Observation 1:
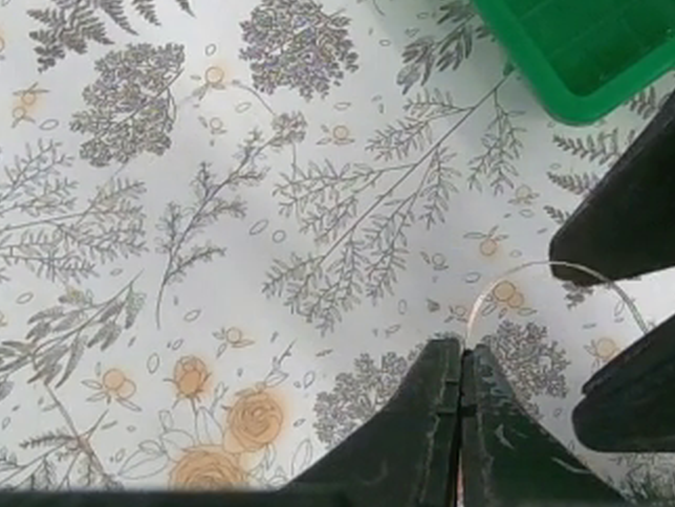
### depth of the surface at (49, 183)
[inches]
17.6

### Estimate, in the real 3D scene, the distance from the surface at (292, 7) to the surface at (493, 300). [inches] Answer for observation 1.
7.4

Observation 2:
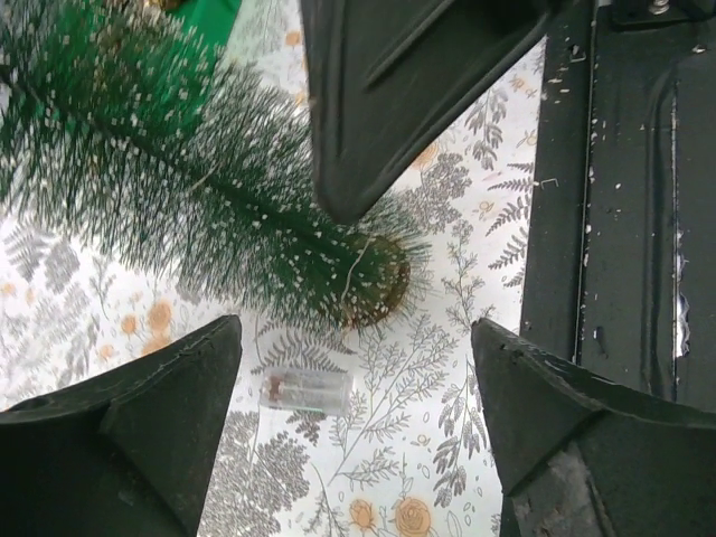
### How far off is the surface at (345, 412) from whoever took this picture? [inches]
14.2

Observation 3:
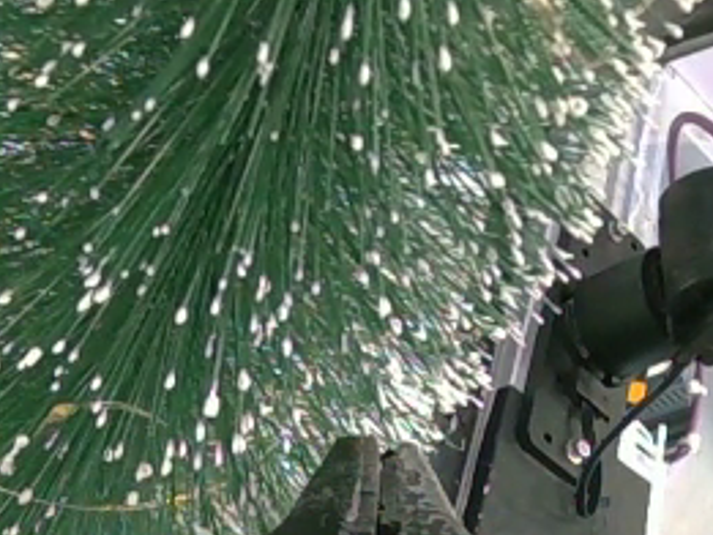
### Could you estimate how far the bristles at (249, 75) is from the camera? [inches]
4.9

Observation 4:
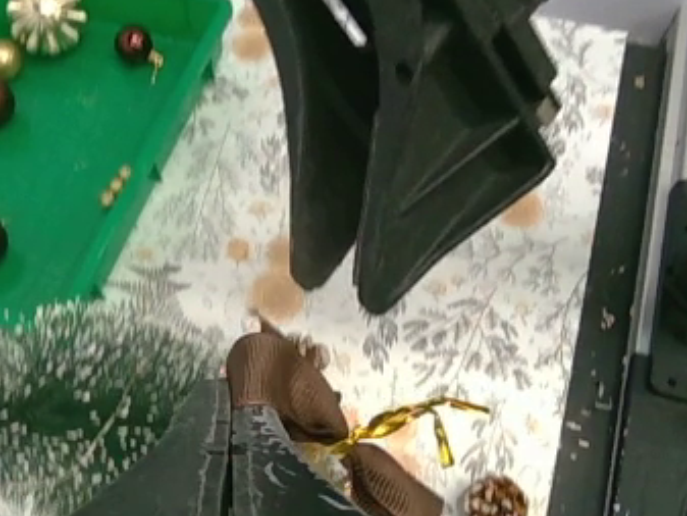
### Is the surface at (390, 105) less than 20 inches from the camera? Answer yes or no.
Yes.

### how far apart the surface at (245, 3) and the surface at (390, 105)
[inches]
24.5

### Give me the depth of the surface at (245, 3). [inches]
32.6

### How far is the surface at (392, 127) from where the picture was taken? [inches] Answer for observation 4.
10.1

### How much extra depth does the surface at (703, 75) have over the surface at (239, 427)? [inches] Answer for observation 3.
27.4

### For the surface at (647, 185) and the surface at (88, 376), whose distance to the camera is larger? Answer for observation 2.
surface at (88, 376)

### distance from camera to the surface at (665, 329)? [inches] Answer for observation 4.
25.2

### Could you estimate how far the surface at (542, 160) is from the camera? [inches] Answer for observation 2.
15.0

